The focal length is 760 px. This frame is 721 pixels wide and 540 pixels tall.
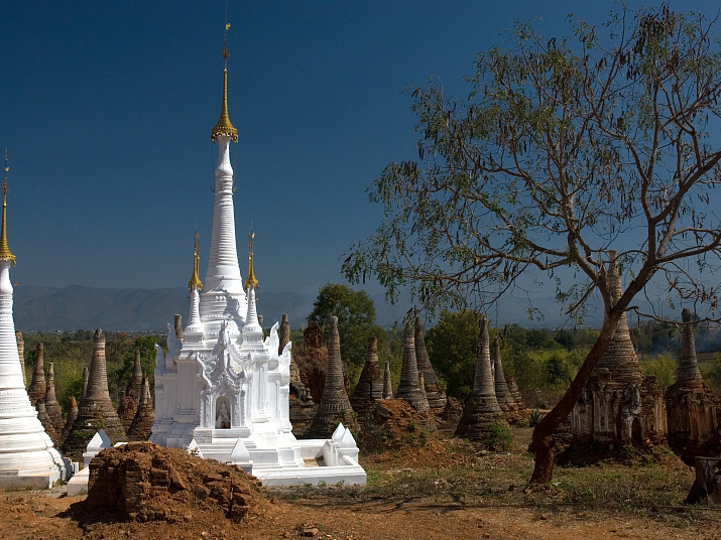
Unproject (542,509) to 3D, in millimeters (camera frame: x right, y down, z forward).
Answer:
(2921, 3857, 12304)

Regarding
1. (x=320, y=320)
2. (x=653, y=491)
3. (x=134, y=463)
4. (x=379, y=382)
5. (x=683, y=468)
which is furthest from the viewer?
(x=320, y=320)

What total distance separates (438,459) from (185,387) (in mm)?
7277

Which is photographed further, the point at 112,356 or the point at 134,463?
the point at 112,356

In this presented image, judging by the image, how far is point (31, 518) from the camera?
398 inches

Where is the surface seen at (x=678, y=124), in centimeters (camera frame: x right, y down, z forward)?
(549, -252, 1326)

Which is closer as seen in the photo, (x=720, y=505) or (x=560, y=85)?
(x=720, y=505)

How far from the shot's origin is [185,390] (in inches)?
819

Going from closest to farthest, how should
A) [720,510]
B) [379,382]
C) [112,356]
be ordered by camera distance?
[720,510] → [379,382] → [112,356]

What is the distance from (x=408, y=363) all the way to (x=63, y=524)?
65.2 feet

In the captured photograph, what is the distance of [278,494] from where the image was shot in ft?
52.2

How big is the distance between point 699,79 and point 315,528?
10074mm

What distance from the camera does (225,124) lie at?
872 inches

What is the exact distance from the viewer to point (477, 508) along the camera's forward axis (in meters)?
12.7

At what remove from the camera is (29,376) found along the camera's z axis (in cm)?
5821

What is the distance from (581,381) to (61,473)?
514 inches

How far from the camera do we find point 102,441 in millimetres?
19772

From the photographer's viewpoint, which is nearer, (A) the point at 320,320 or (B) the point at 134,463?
(B) the point at 134,463

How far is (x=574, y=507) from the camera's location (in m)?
12.4

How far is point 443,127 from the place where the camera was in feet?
48.0

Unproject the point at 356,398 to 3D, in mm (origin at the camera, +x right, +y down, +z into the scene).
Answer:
(-161, 5042, 29830)

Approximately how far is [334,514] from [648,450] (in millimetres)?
10266

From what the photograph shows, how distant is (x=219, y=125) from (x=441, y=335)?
87.0 feet
